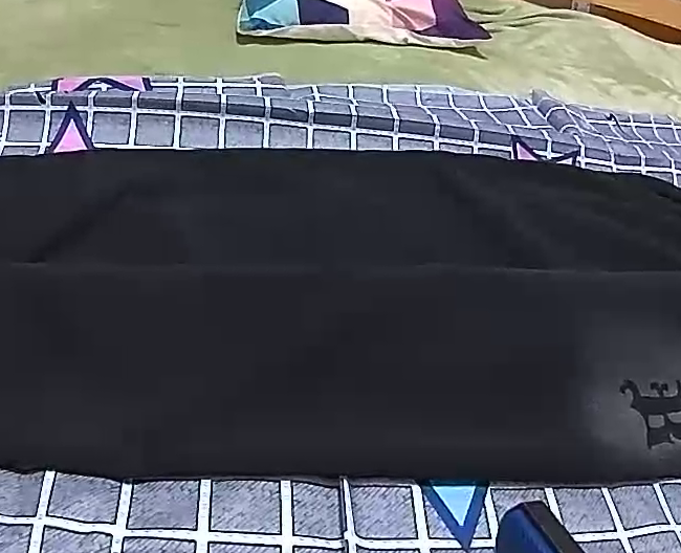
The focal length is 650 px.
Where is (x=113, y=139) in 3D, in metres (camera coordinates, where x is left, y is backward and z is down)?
(0.214, -0.585, -0.135)

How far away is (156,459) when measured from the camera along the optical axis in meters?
0.328

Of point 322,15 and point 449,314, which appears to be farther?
point 322,15

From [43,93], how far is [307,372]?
415 millimetres

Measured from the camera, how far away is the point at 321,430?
1.171ft

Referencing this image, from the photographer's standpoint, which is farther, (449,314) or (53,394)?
(449,314)

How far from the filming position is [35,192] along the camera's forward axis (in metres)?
0.485

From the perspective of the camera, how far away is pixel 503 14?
110.9 cm

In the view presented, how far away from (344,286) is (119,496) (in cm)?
19.9

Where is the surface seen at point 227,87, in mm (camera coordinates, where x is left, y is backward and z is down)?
(116, -667, -204)

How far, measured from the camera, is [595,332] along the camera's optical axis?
1.463ft

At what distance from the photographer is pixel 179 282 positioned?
40.8 cm

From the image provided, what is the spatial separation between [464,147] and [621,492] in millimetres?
393

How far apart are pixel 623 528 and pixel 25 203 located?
49.4cm

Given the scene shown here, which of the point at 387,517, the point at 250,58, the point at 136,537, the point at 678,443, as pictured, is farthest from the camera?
the point at 250,58

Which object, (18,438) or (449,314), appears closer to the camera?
(18,438)

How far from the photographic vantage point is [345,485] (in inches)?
13.38

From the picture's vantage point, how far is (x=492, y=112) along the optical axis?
0.760 m

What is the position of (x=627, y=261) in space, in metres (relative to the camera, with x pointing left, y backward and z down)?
(-0.259, -0.541, -0.017)

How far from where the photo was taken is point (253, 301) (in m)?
0.409

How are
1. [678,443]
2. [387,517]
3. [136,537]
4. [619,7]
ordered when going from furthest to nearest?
1. [619,7]
2. [678,443]
3. [387,517]
4. [136,537]

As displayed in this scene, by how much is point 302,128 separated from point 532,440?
38.1 centimetres

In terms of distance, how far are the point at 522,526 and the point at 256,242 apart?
39.8cm
